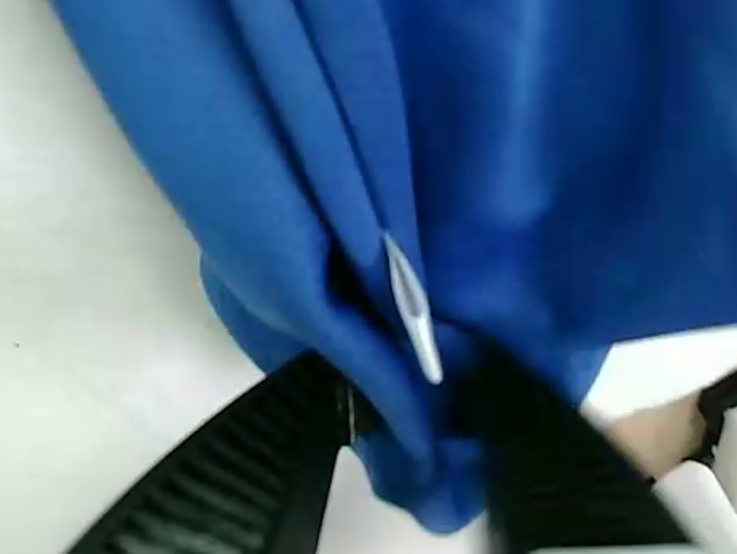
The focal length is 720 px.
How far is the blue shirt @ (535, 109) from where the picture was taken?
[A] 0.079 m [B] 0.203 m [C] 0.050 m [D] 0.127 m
D
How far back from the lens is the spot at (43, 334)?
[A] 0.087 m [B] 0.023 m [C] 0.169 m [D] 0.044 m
C
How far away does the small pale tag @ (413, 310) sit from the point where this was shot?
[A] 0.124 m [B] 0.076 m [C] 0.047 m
A
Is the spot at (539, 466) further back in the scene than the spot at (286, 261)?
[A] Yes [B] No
B
